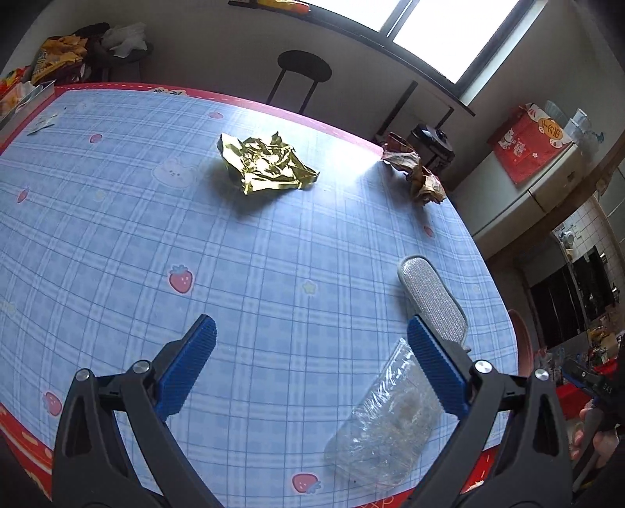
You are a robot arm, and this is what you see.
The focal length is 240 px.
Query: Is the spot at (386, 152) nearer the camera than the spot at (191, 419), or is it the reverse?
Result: spot at (191, 419)
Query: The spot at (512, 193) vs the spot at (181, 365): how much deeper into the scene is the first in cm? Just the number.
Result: 106.8
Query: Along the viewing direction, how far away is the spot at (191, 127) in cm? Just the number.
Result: 32.7
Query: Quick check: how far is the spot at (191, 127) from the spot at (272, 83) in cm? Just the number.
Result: 94.5
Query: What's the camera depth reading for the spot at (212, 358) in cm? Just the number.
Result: 18.7
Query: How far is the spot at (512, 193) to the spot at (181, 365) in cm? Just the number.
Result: 177.5
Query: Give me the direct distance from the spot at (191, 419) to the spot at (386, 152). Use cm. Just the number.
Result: 50.0
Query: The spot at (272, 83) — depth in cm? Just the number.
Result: 101.2
